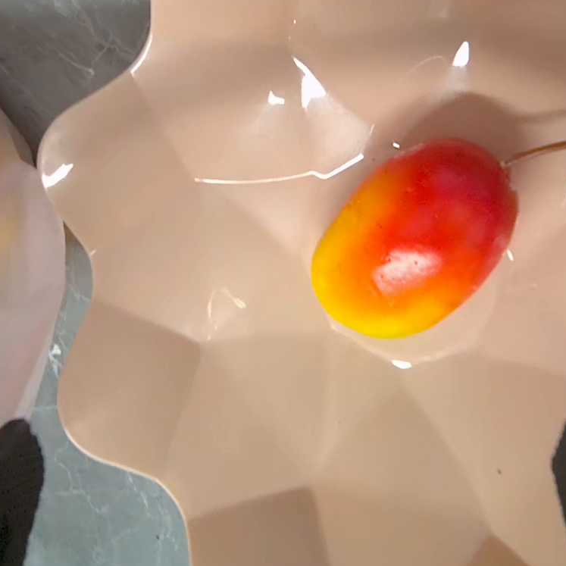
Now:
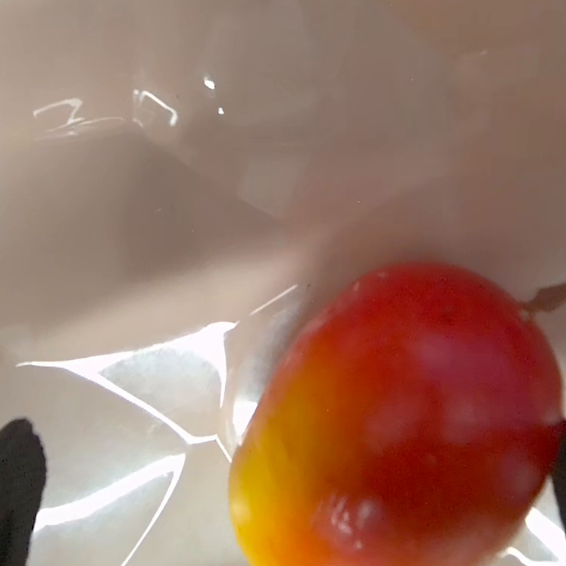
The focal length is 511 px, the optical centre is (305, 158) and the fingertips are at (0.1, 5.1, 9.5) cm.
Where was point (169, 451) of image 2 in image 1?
[272, 254]
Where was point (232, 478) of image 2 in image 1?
[318, 247]
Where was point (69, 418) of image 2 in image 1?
[218, 219]
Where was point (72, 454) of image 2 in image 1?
[216, 240]
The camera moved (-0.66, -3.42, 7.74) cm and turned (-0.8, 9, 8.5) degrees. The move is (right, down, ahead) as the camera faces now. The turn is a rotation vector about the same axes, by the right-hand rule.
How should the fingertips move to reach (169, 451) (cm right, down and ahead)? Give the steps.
In image 1: (272, 254)
Lens distortion: small
With the camera's turn undone = (272, 254) rotated by (0.8, -9, -8.5) degrees = (205, 258)
Shift in y = 258 - 451 = -193 px
Pixels from centre = 258 - 158 = 100 px
Depth = (focal length · move down - pixels from centre · move ahead) / shift = (511 · (-3.42) - 100 · 7.74) / (-193) = (-1747.62 - 774) / (-193) = -2521.62 / (-193) = 13.1 cm
Right of the camera ≈ -3.5 cm
Down from the camera ≈ 7.0 cm
Offset = (right, down, depth) - fingertips = (-3.5, 7.0, 13.1) - (0.1, 5.1, 9.5) = (-3.6, 1.9, 3.6) cm
If I closed now, would that point be between the fingertips? no
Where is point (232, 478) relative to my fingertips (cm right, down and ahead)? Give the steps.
In image 1: (318, 247)
Lens distortion: small
With the camera's turn undone = (318, 247) rotated by (0.8, -9, -8.5) degrees = (250, 243)
Shift in y = 243 - 478 = -235 px
Pixels from centre = 243 - 158 = 85 px
Depth = (focal length · move down - pixels from centre · move ahead) / shift = (511 · (-3.42) - 85 · 7.74) / (-235) = (-1747.62 - 657.9) / (-235) = -2405.52 / (-235) = 10.2 cm
Right of the camera ≈ -1.5 cm
Down from the camera ≈ 5.9 cm
Offset = (right, down, depth) - fingertips = (-1.5, 5.9, 10.2) - (0.1, 5.1, 9.5) = (-1.6, 0.8, 0.7) cm
If I closed now, would that point be between the fingertips? maybe
